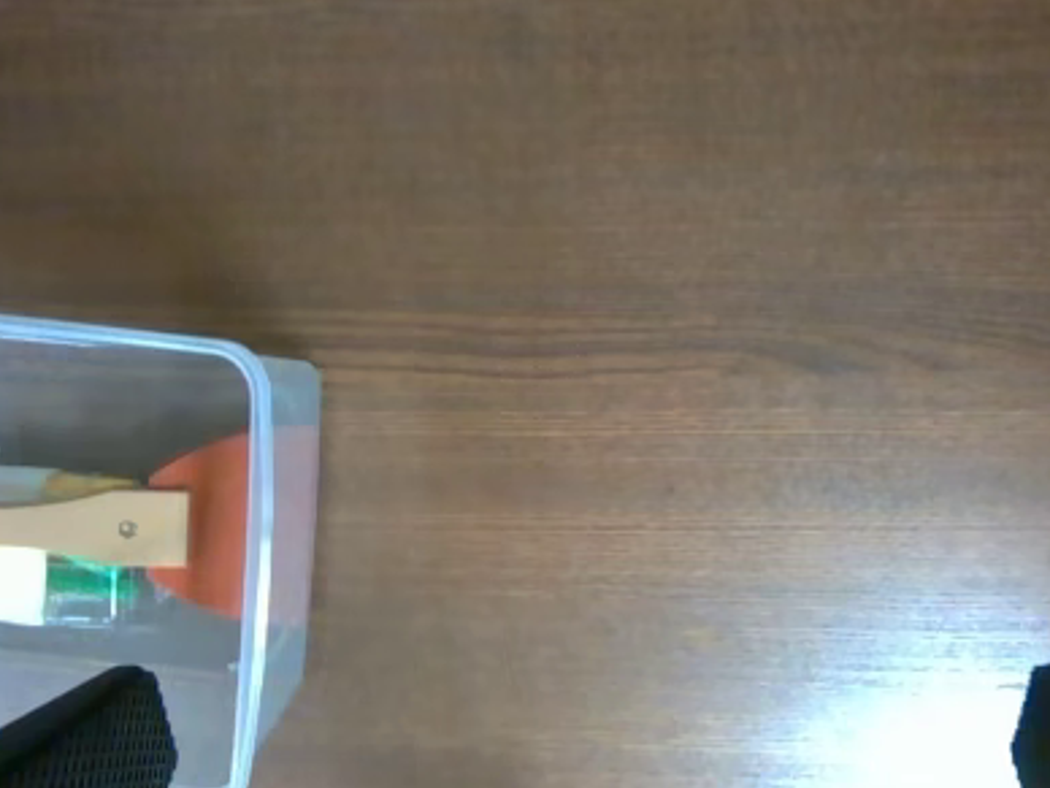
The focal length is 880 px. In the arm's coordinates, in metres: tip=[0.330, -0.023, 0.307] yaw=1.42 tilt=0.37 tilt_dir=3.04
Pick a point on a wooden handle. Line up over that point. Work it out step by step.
Wooden handle: at (120, 529)
Spot straight below the gripper: (595, 426)
Error right in the picture ≈ -0.209 m
Error up in the picture ≈ -0.044 m
Picture right, in the arm's axes = (cos(yaw), sin(yaw)) = (cos(1.42), sin(1.42)) = (0.150, 0.989)
Picture up, in the arm's axes = (-sin(yaw), cos(yaw)) = (-0.989, 0.150)
Move = error right × picture right + error up × picture up = -0.209 × (0.150, 0.989) + (-0.044) × (-0.989, 0.150) = (0.012, -0.213) m
Target = tip + move = (0.330, -0.023) + (0.012, -0.213) = (0.342, -0.236) m
Length of the move = √(0.012² + (-0.213)²) = 0.213 m
Lined up before moving (within 0.02 m)? 0.213 ≥ 0.02, so no
